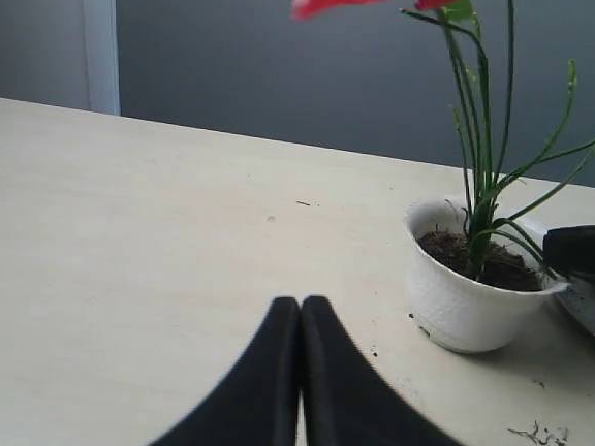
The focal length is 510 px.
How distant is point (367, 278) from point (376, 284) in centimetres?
1.1

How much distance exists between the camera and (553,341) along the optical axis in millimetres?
449

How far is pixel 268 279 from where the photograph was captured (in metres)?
0.462

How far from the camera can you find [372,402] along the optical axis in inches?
2.94

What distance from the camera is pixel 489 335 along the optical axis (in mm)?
391

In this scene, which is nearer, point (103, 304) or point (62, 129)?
point (103, 304)

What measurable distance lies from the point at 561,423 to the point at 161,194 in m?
0.423

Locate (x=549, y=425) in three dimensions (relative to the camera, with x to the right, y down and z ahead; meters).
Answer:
(0.176, 0.142, 0.368)

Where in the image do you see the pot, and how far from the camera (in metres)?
(471, 306), 0.379 metres

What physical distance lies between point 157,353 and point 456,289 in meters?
0.222

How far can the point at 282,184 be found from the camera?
0.623 metres

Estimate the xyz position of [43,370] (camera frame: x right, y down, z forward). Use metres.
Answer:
(-0.168, 0.097, 0.345)

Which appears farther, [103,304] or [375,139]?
[375,139]

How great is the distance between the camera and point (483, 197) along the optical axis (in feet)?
1.353

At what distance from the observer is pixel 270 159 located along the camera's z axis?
0.676m

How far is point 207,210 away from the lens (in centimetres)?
54.7

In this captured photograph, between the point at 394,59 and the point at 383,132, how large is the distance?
156mm
